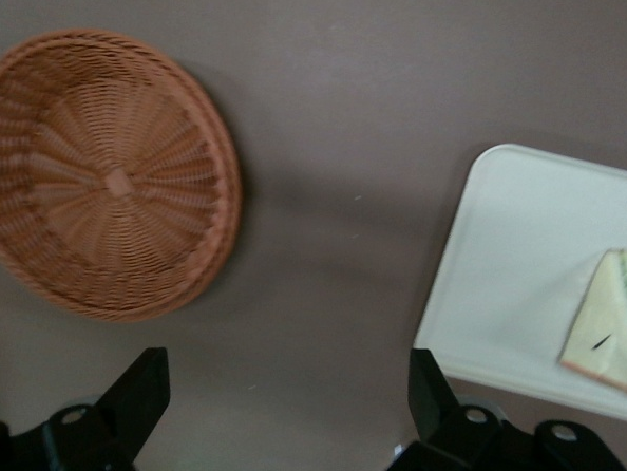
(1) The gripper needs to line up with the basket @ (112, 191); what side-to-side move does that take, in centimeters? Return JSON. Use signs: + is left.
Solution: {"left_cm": 21.8}
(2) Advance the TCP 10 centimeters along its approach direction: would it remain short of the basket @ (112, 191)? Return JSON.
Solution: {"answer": true}
